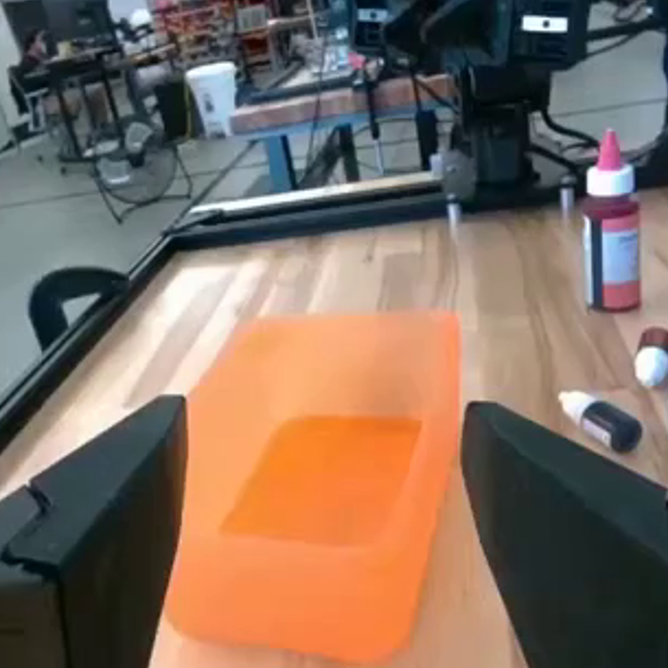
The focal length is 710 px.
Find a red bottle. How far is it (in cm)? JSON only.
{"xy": [612, 209], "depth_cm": 45.4}
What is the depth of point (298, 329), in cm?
41.5
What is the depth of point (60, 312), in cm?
67.2
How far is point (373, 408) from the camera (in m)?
0.42
